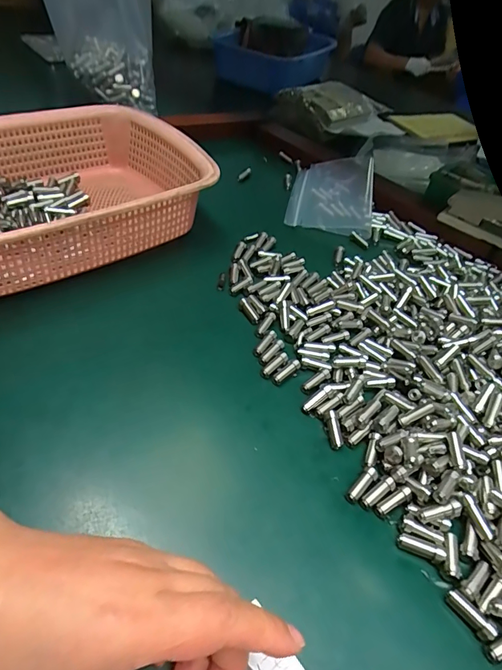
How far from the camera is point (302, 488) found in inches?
10.98

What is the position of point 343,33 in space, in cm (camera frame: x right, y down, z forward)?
(47.5, -155.4, 214.8)

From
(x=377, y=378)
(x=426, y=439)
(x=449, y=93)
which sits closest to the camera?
(x=426, y=439)

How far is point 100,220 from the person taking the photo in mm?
352

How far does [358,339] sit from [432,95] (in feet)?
6.651

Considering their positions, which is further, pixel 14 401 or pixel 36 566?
pixel 14 401

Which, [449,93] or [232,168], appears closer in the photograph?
[232,168]

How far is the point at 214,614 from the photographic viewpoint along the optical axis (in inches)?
6.52

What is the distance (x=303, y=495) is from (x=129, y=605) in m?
0.142

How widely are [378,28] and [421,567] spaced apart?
6.880ft

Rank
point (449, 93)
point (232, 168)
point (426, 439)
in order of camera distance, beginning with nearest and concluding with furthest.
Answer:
1. point (426, 439)
2. point (232, 168)
3. point (449, 93)

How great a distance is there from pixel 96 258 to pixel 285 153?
34.5cm

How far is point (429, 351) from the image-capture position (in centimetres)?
36.1

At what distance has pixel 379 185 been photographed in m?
0.551

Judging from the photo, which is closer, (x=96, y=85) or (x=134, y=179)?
(x=134, y=179)

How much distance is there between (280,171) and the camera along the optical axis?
595 millimetres

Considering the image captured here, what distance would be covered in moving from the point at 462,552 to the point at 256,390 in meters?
0.171

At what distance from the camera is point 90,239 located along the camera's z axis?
1.216ft

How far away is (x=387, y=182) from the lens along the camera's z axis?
0.556m

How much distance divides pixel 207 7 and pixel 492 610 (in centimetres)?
102.0

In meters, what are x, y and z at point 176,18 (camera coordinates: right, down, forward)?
(-0.143, -0.608, 0.801)

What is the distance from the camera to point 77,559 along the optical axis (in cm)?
17.7

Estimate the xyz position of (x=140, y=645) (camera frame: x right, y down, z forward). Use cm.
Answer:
(-4.1, 11.4, 15.4)
